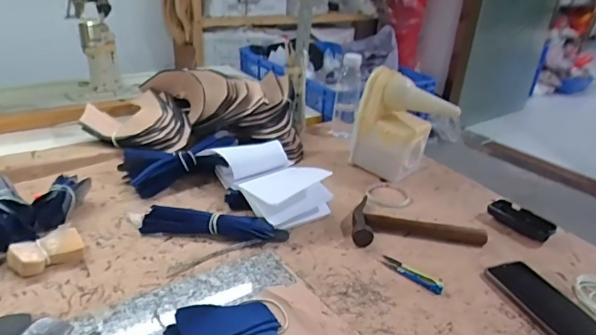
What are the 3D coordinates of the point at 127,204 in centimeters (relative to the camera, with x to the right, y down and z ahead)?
(-29.0, 6.2, 73.7)

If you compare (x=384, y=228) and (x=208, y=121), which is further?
(x=208, y=121)

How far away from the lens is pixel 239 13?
238.8 cm

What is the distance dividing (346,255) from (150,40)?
2088 millimetres

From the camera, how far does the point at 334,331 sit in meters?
0.506

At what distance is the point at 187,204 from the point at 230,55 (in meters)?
1.692

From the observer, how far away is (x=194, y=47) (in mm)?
2287

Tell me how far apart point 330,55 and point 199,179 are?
100.7 centimetres

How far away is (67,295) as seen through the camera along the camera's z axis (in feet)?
1.811

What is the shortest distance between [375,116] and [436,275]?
1.110 ft

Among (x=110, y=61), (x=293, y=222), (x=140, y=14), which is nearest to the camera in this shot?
(x=293, y=222)

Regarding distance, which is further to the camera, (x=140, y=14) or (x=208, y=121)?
(x=140, y=14)

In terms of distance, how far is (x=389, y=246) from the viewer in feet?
2.273

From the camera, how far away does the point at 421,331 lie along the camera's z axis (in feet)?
1.802

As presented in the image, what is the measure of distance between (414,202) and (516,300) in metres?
0.265

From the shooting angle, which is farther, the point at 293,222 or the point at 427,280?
the point at 293,222

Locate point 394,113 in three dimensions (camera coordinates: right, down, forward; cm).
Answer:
(19.7, -11.0, 88.9)

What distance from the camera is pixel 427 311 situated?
0.578 metres

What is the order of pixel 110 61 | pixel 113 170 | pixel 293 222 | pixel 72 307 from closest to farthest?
pixel 72 307 → pixel 293 222 → pixel 113 170 → pixel 110 61

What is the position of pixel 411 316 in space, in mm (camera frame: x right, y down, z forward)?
(148, 194, 567)

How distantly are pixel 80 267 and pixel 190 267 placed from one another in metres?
0.148

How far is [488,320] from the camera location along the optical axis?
57.6 cm

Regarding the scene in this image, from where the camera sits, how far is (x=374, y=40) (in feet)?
5.052
